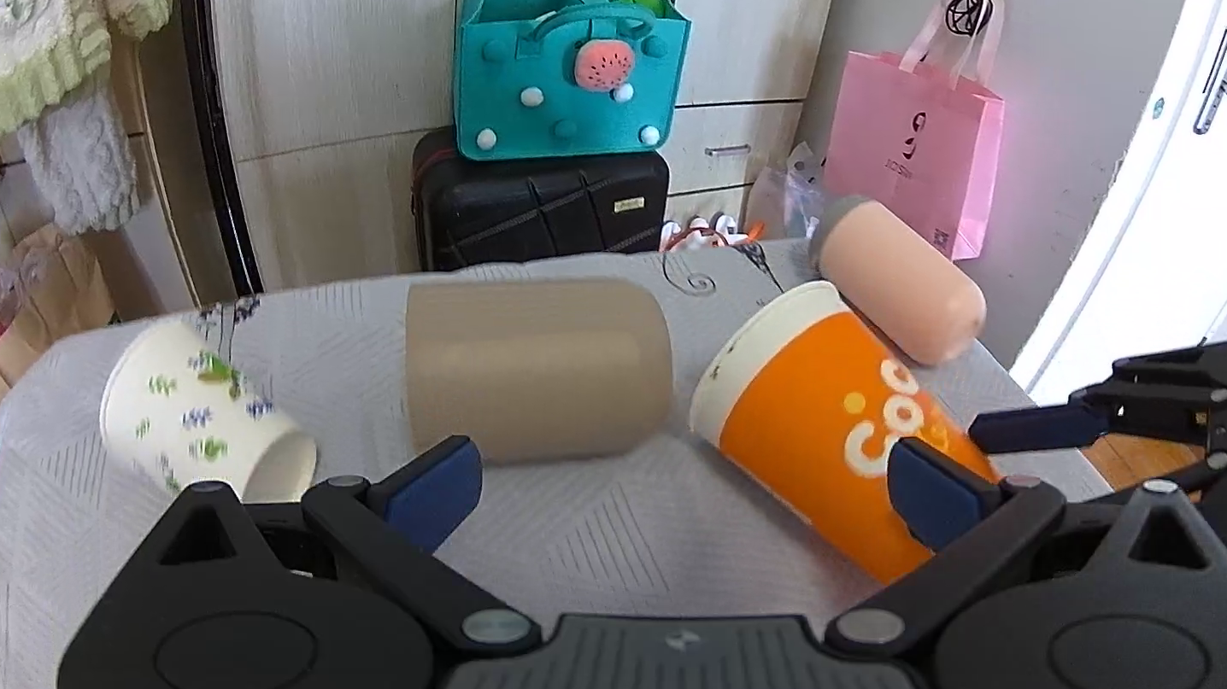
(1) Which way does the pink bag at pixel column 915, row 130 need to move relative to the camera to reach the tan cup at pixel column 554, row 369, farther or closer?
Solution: closer
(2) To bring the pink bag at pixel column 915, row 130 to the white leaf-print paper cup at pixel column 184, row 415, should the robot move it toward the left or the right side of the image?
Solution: left
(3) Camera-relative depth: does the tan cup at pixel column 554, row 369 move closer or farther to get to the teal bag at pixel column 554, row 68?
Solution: farther
